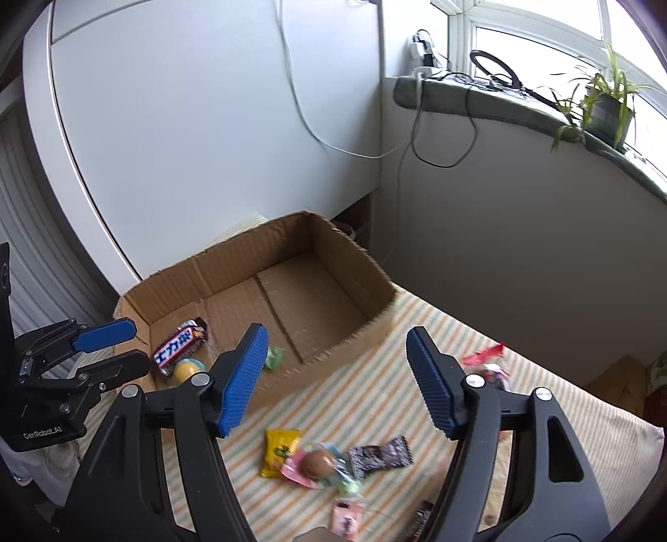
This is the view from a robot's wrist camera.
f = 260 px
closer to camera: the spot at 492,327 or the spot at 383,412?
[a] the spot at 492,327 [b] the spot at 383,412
[b] the spot at 383,412

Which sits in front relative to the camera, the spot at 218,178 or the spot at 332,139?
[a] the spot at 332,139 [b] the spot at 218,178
[b] the spot at 218,178

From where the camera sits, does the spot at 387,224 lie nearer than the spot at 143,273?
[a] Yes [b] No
[b] No

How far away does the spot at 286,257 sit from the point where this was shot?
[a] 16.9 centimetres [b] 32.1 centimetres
[b] 32.1 centimetres

